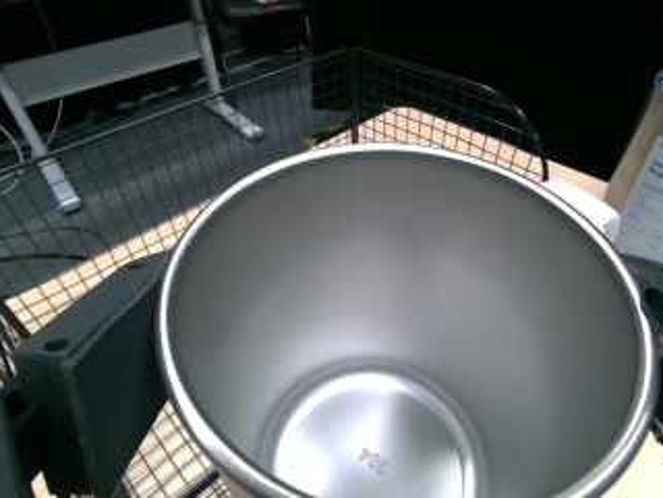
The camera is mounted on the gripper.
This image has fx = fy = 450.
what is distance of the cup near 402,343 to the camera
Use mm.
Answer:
The camera is 132 mm from the cup near 402,343.
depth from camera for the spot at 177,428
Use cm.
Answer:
About 31.3 cm.
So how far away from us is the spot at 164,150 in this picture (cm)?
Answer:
Around 189.5 cm.
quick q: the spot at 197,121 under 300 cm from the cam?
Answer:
yes
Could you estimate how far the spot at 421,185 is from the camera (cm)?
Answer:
About 11.1 cm from the camera.
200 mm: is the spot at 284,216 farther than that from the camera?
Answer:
no
